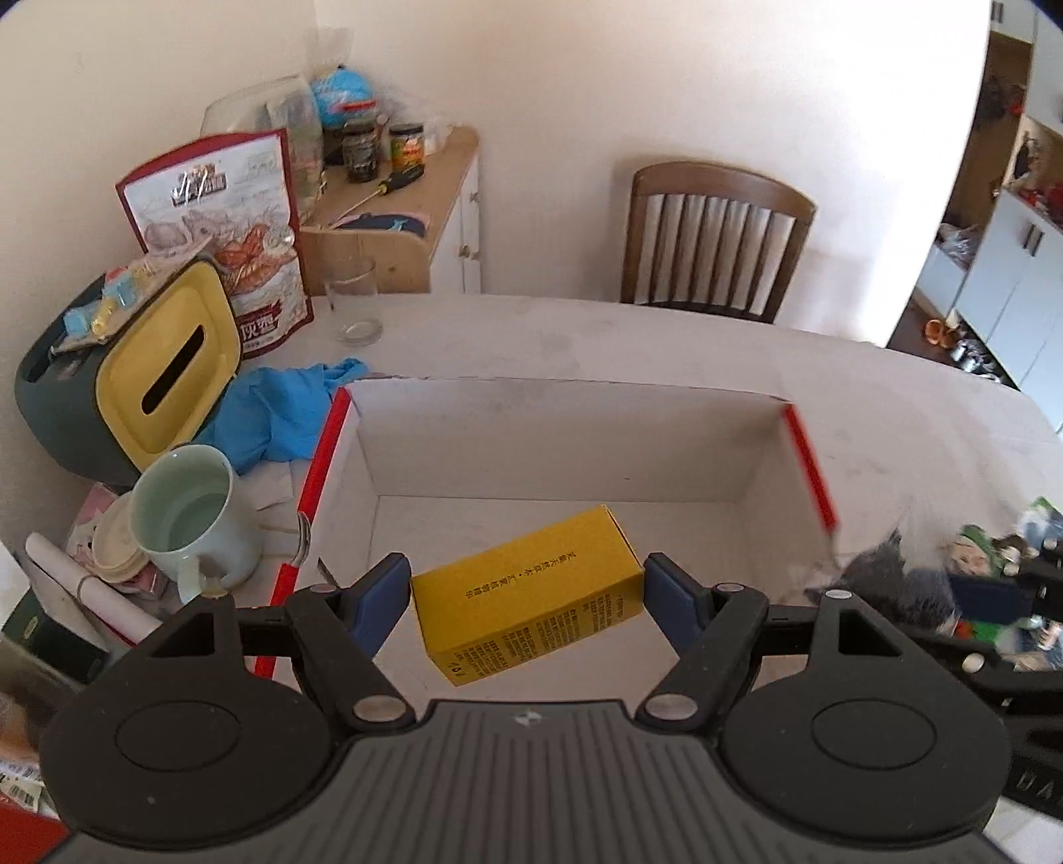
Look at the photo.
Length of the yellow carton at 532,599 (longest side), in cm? 6.1 centimeters
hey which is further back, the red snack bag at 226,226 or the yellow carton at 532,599 the red snack bag
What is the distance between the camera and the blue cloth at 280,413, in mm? 360 millimeters
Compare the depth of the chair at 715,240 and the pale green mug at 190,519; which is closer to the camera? the pale green mug
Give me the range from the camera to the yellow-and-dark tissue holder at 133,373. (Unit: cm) 27.8 centimeters
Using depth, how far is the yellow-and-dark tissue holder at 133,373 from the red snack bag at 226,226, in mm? 171 millimeters
